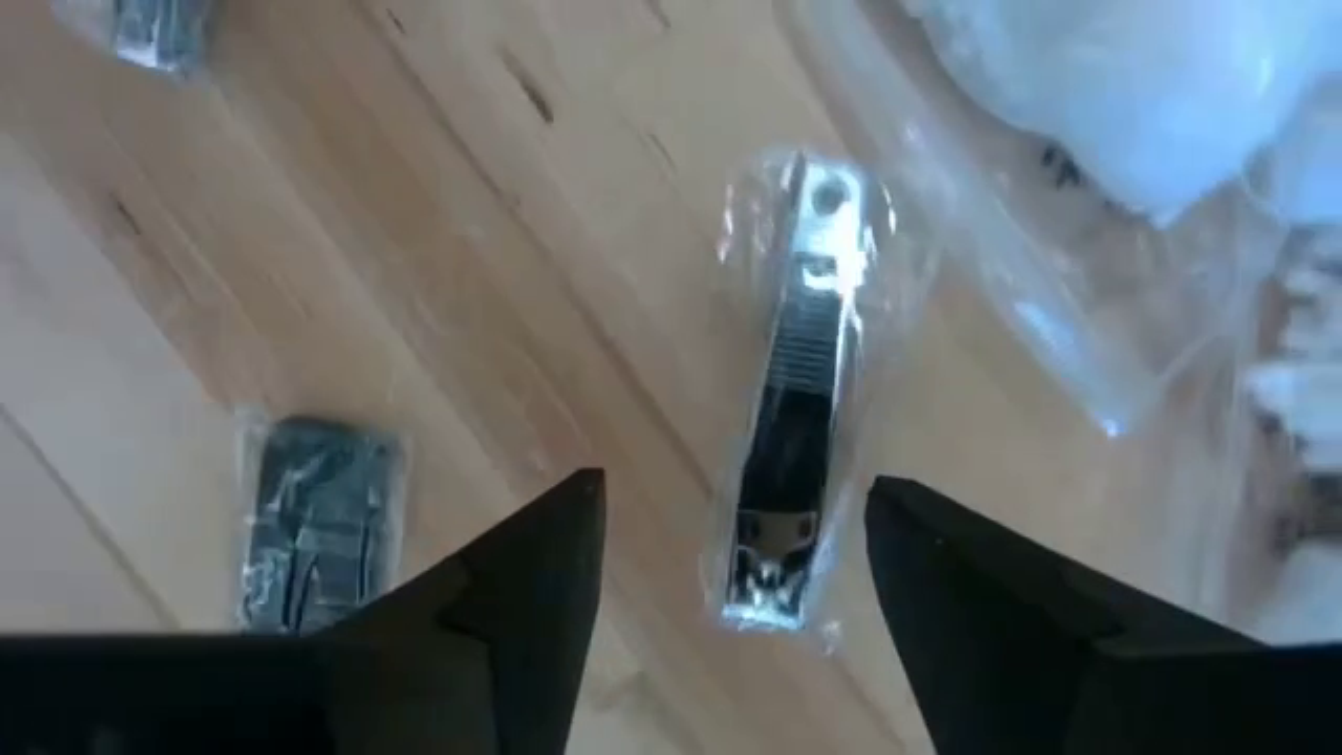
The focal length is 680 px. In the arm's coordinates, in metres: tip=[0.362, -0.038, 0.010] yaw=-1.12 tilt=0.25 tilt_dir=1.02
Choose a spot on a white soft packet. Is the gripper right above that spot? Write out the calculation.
White soft packet: at (1143, 105)
Going straight down, the gripper lands at: (739, 480)
Offset right in the image ≈ 0.054 m
Offset up in the image ≈ 0.057 m
Image right, in the arm's axes = (cos(yaw), sin(yaw)) = (cos(-1.12), sin(-1.12)) = (0.436, -0.900)
Image up, in the arm's axes = (-sin(yaw), cos(yaw)) = (0.900, 0.436)
Move = offset right · image right + offset up · image up = 0.054 · (0.436, -0.900) + 0.057 · (0.900, 0.436) = (0.075, -0.024) m
New position = tip + move = (0.362, -0.038) + (0.075, -0.024) = (0.437, -0.062) m
Distance to move = √(0.075² + (-0.024)²) = 0.079 m
Lined up (within 0.02 m)? 0.079 ≥ 0.02, so no
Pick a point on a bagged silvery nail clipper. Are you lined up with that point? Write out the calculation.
Bagged silvery nail clipper: at (793, 451)
Going straight down, the gripper lands at: (739, 480)
Offset right in the image ≈ 0.009 m
Offset up in the image ≈ 0.005 m
Image right, in the arm's axes = (cos(yaw), sin(yaw)) = (cos(-1.12), sin(-1.12)) = (0.436, -0.900)
Image up, in the arm's axes = (-sin(yaw), cos(yaw)) = (0.900, 0.436)
Move = offset right · image right + offset up · image up = 0.009 · (0.436, -0.900) + 0.005 · (0.900, 0.436) = (0.008, -0.006) m
New position = tip + move = (0.362, -0.038) + (0.008, -0.006) = (0.370, -0.044) m
Distance to move = √(0.008² + (-0.006)²) = 0.010 m
Lined up (within 0.02 m)? 0.010 < 0.02, so yes
